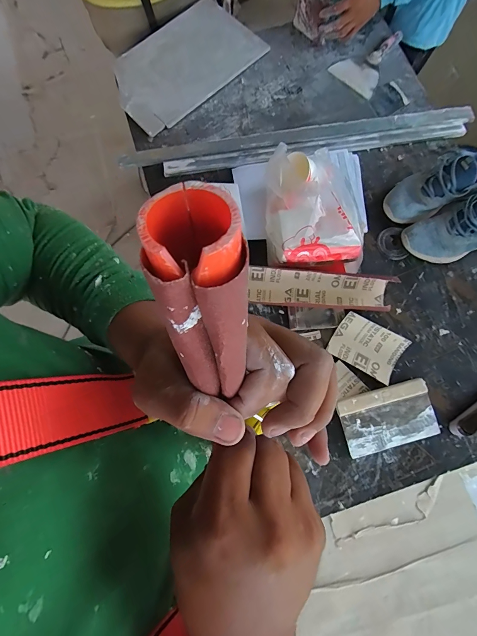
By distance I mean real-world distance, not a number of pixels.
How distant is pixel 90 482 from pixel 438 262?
775mm

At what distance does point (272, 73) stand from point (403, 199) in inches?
19.51

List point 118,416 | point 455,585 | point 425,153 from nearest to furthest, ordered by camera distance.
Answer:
1. point 118,416
2. point 425,153
3. point 455,585

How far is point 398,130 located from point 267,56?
1.336 ft

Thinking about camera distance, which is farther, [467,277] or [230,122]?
[230,122]

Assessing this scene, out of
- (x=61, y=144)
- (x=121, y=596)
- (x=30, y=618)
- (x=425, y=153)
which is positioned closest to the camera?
(x=30, y=618)

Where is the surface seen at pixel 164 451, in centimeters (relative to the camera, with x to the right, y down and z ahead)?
(-6.6, 11.8, 27.5)

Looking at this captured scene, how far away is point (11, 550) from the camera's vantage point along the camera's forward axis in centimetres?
14.9

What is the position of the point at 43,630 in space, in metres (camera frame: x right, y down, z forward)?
(-0.097, 0.156, 0.155)

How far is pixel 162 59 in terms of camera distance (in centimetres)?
85.1

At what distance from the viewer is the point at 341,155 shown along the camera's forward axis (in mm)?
764

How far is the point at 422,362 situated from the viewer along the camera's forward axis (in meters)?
0.668

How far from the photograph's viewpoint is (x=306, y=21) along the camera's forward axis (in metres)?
0.824

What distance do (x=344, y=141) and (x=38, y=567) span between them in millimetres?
911

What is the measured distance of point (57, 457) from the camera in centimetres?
18.5

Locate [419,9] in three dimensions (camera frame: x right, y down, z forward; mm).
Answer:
(466, -794, 797)

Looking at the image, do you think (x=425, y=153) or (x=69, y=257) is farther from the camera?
(x=425, y=153)

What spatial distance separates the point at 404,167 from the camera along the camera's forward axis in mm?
771

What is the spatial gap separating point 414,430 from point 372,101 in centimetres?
81.8

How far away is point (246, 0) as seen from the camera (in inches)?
72.21

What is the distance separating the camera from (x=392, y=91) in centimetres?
80.8

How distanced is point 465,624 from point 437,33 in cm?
203.0

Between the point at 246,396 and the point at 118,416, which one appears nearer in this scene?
the point at 246,396
